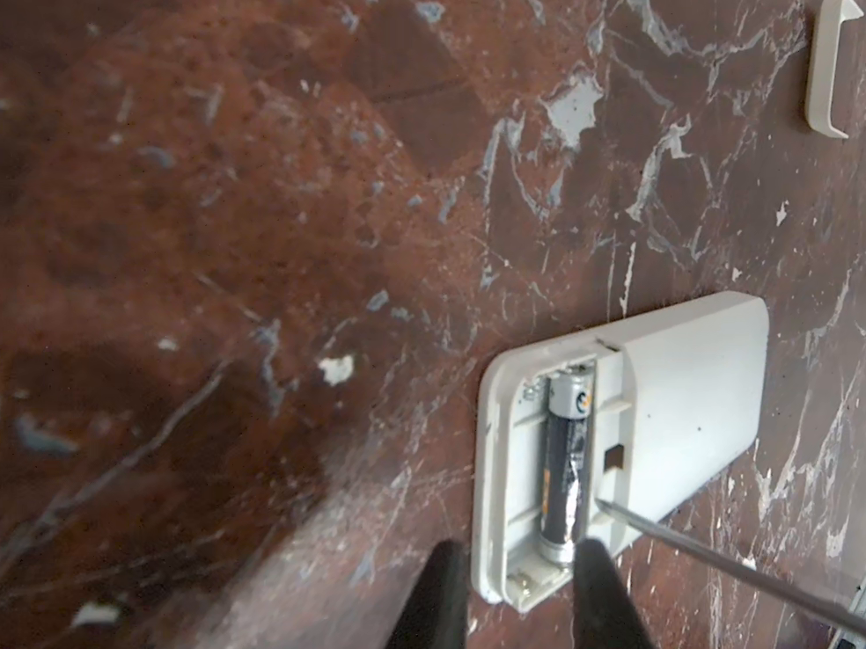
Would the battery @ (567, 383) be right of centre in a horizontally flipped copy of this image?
no
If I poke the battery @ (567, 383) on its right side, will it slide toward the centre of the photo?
yes
